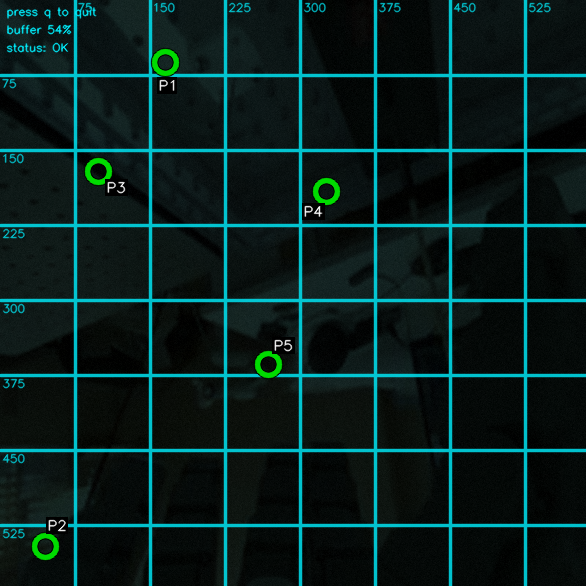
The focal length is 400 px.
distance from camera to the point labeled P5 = 2.89m
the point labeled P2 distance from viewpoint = 2.65m
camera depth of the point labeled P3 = 0.33m
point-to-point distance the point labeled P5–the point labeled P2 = 1.75m
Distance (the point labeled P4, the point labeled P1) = 0.19m
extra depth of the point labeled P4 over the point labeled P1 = 0.16m
